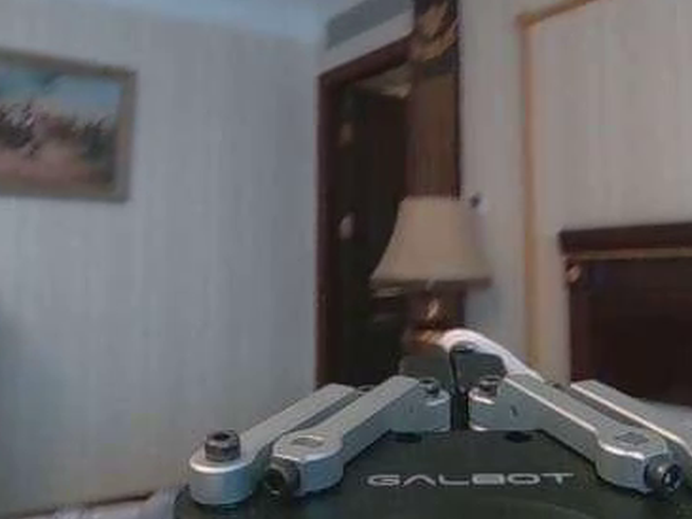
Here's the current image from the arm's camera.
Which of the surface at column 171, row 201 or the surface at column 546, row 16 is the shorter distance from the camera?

Looks like the surface at column 546, row 16.

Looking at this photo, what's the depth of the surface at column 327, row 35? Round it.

3.8 m from the camera.

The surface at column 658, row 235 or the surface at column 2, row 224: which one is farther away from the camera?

The more distant is the surface at column 2, row 224.

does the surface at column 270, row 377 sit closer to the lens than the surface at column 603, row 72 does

no

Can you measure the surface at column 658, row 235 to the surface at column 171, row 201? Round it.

Looks like 2.3 m.

